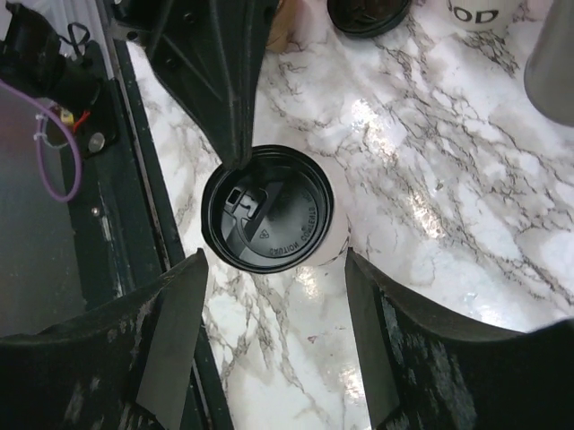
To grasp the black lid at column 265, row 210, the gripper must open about 9.0 centimetres.
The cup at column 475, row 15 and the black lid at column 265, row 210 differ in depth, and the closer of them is the black lid.
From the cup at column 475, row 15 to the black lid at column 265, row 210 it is 26.3 centimetres.
